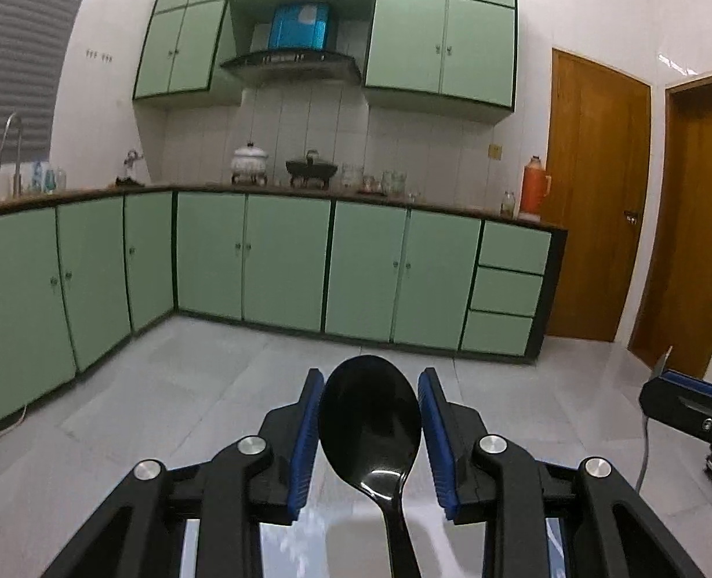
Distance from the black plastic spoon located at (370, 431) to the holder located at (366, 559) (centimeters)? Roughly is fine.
27 cm
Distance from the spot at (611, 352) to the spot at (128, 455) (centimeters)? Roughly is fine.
279 cm
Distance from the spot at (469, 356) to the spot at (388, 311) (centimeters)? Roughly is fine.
52 cm
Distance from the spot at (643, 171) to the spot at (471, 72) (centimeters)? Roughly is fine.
155 cm
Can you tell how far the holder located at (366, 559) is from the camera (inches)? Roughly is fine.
11 in
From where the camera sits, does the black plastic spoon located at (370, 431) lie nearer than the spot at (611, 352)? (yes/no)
Yes
